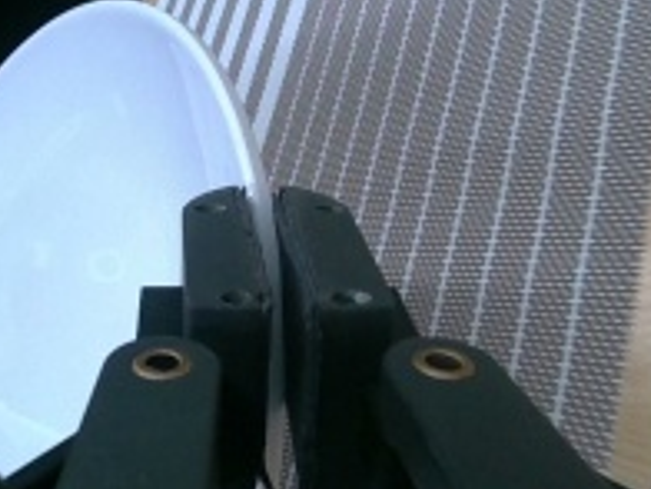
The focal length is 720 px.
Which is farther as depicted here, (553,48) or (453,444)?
(553,48)

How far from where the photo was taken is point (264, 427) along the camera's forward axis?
0.079 m

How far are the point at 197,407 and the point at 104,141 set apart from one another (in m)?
0.139

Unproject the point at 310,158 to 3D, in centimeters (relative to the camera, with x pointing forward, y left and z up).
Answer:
(27.4, 0.7, 3.3)

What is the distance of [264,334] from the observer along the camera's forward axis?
0.254 ft

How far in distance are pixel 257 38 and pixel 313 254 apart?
0.878 feet

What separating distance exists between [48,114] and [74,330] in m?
0.062

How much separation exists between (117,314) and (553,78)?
5.43 inches

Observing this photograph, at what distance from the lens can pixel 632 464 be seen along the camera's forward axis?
0.544 feet

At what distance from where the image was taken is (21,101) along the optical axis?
19.6 centimetres

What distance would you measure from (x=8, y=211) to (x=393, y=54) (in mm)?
145

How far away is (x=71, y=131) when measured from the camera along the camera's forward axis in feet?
0.632

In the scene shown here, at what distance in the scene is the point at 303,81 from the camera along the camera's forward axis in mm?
295

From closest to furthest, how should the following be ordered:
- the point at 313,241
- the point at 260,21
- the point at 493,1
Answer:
the point at 313,241 < the point at 493,1 < the point at 260,21

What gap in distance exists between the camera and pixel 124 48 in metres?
0.169

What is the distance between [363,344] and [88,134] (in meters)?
0.137

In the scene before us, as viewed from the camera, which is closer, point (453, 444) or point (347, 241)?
point (453, 444)

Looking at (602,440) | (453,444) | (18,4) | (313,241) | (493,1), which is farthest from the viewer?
(18,4)

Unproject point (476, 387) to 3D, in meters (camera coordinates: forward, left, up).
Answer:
(0.070, -0.013, -0.013)

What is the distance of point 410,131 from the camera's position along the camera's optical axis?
24.5 centimetres

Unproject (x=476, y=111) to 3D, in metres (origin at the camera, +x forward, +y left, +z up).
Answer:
(0.229, -0.045, 0.041)

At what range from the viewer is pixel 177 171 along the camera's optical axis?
0.169m

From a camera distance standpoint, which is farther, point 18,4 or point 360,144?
point 18,4
